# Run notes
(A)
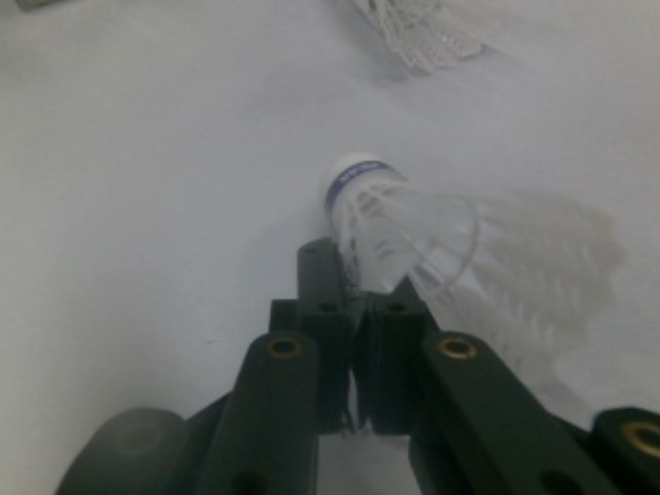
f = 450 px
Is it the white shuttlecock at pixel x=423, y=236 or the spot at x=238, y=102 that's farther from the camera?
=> spot at x=238, y=102
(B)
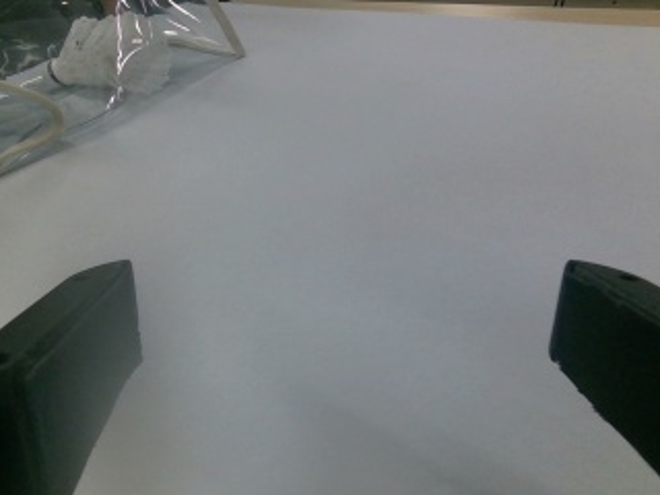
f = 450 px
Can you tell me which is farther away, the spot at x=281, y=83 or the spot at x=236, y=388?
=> spot at x=281, y=83
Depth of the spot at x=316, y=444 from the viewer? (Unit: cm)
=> 13.8
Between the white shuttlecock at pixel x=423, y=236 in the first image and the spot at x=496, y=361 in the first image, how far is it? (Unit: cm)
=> 5.7
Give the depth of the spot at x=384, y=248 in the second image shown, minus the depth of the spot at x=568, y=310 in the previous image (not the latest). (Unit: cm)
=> 8.6
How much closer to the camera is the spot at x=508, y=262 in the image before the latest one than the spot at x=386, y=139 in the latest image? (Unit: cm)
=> 14.3
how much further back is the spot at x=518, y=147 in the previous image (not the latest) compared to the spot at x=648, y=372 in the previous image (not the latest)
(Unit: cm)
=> 4.9
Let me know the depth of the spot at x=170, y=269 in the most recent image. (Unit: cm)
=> 20.8
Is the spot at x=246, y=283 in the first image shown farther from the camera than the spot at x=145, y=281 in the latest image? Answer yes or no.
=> no
